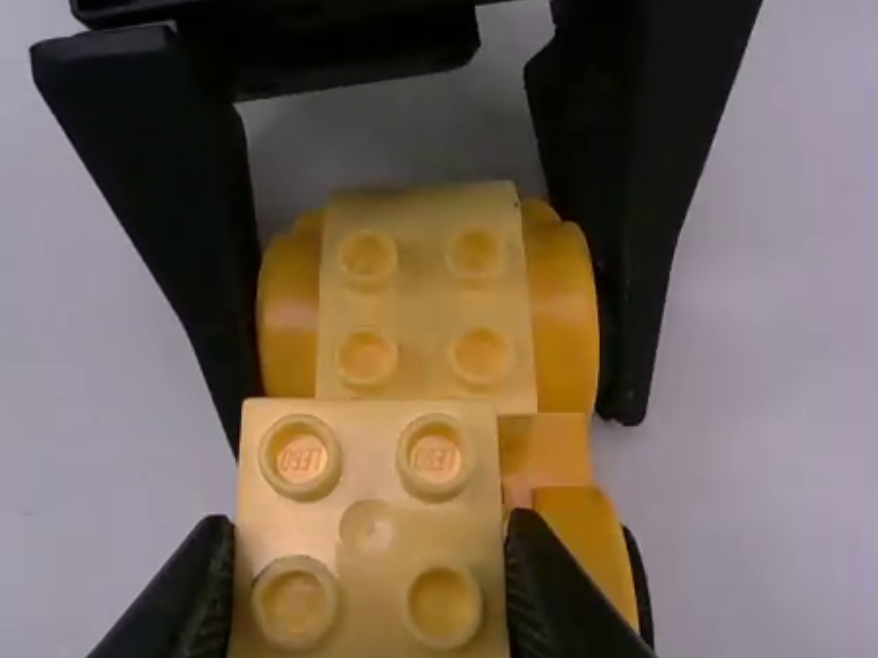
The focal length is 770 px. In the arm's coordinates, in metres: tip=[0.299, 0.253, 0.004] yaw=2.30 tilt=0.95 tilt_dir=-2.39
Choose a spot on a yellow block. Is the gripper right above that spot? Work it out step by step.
Yellow block: pixel (368, 610)
Going straight down, the gripper lands at: (374, 559)
Error right in the picture ≈ 0.000 m
Error up in the picture ≈ -0.006 m
Picture right, in the arm's axes = (cos(yaw), sin(yaw)) = (cos(2.30), sin(2.30)) = (-0.666, 0.746)
Picture up, in the arm's axes = (-sin(yaw), cos(yaw)) = (-0.746, -0.666)
Move = error right × picture right + error up × picture up = 0.000 × (-0.666, 0.746) + (-0.006) × (-0.746, -0.666) = (0.004, 0.004) m
Goal = tip + move = (0.299, 0.253) + (0.004, 0.004) = (0.303, 0.257) m
Length of the move = √(0.004² + 0.004²) = 0.006 m
Lined up (within 0.02 m)? 0.006 < 0.02, so yes
